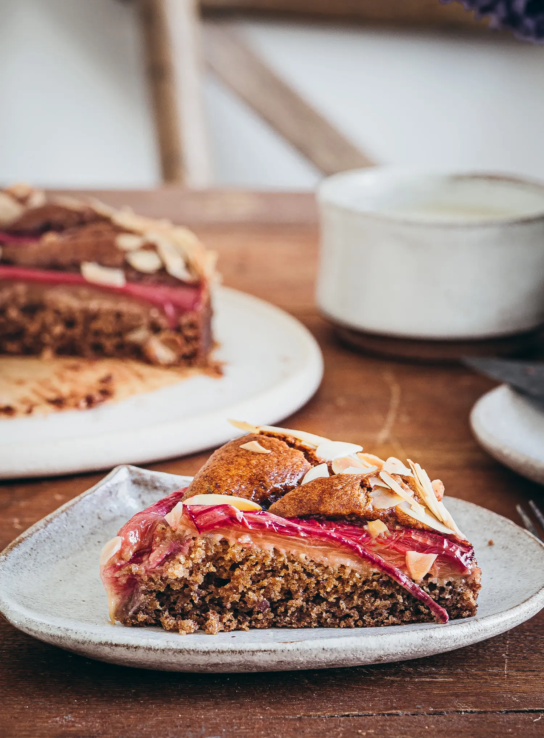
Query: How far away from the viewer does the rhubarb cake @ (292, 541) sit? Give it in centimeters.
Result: It's 31.6 centimeters away.
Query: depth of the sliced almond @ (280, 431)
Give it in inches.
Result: The sliced almond @ (280, 431) sits about 13.8 inches away.
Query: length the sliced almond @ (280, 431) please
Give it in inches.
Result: 1.1 inches.
